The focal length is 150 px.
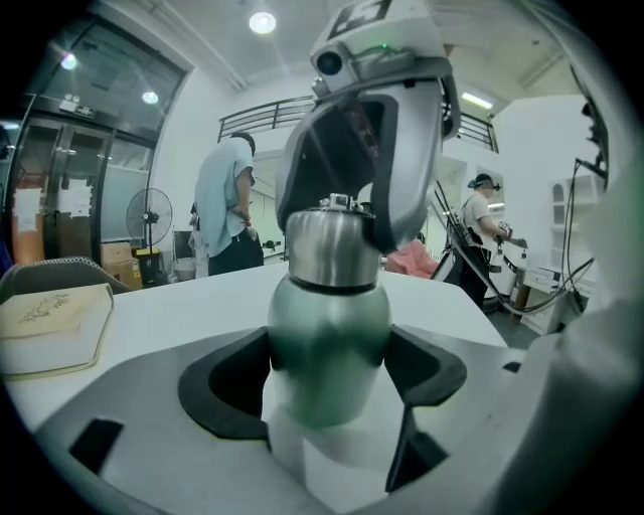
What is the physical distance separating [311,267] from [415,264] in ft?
6.836

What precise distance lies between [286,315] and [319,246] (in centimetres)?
4.2

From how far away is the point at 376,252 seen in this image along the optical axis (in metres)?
0.075

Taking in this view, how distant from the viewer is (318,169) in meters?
0.096

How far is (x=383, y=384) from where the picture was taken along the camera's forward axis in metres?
0.102

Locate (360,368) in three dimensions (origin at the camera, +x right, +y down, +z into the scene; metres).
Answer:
(0.021, 0.067, 0.076)

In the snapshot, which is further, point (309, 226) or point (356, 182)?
point (356, 182)

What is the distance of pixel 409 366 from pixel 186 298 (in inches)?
12.55

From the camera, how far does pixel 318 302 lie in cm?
7.4

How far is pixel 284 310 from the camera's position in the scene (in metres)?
0.080

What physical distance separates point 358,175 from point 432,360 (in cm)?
13.8

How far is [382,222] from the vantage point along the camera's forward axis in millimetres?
47

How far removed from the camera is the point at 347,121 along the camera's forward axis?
0.087 meters

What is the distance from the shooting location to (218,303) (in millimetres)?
212

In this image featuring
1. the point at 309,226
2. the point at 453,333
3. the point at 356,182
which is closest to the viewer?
the point at 309,226

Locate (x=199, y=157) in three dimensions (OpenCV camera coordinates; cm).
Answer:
(-257.4, -199.0, 227.5)

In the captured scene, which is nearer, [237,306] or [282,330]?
[282,330]

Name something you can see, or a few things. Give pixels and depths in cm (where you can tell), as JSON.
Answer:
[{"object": "green metal travel cup", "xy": [329, 342], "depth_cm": 7.2}, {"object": "book", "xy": [56, 327]}, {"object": "white table", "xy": [181, 312]}, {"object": "fan", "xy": [149, 217]}, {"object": "silver lid", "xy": [333, 249], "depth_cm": 6.9}]
